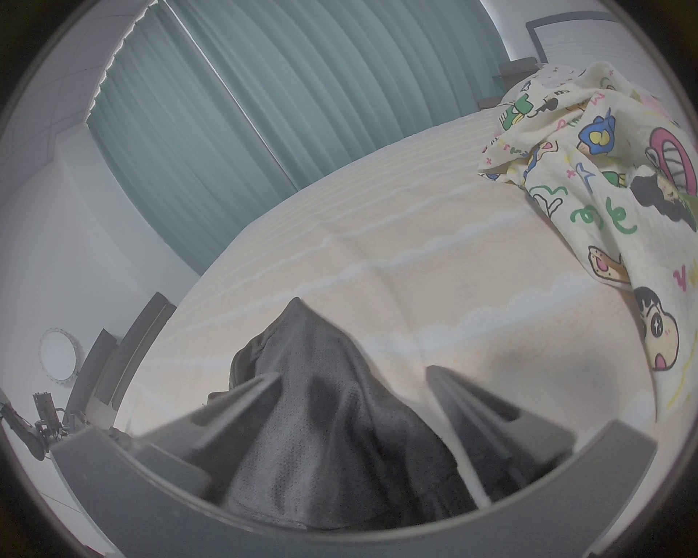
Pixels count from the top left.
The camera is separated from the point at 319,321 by 13.3 cm.
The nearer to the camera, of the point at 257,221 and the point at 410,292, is the point at 410,292.
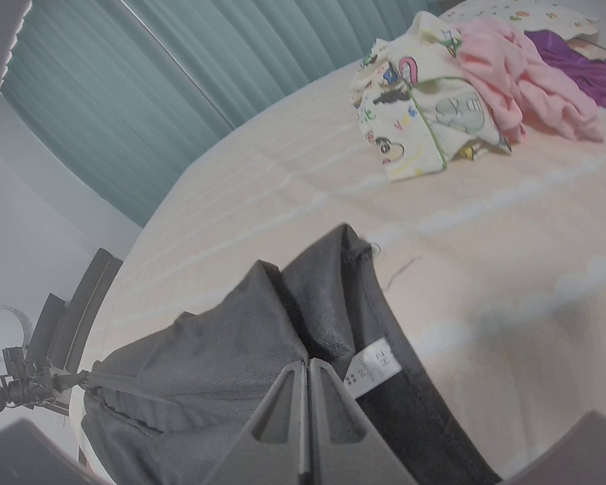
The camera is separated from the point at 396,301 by 11.4 cm.
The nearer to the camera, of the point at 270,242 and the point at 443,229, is the point at 443,229.
